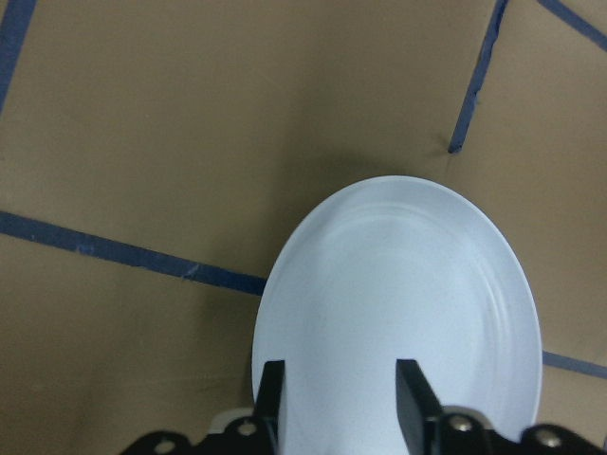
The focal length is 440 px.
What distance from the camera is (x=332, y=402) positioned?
0.260 metres

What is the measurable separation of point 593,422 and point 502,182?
0.802 ft

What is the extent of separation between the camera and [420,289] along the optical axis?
0.278m

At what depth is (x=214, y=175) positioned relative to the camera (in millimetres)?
239

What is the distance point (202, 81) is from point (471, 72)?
17.2cm

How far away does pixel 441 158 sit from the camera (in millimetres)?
288

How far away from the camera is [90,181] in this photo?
0.714ft

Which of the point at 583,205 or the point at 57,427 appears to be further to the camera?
the point at 583,205

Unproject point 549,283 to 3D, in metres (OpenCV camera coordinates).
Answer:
(0.184, 0.044, 0.341)

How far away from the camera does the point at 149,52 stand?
0.219m

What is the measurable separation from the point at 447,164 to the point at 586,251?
15.5 centimetres

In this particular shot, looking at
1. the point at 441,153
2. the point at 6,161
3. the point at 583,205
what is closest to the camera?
the point at 6,161

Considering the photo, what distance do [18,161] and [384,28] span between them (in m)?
0.207

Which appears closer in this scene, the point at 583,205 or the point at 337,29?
the point at 337,29

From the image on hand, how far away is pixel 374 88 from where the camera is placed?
26.5 cm

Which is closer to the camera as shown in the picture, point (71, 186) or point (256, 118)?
point (71, 186)

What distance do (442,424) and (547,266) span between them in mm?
268

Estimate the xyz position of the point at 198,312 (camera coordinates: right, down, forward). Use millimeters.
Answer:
(-62, 47, 245)

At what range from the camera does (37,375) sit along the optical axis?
0.723 feet

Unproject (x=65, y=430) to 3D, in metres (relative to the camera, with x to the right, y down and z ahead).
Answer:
(-0.127, 0.106, 0.228)

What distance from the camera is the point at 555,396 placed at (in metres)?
0.362

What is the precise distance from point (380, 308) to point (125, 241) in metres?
0.150

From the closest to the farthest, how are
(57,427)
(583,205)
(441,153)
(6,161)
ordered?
(6,161)
(57,427)
(441,153)
(583,205)
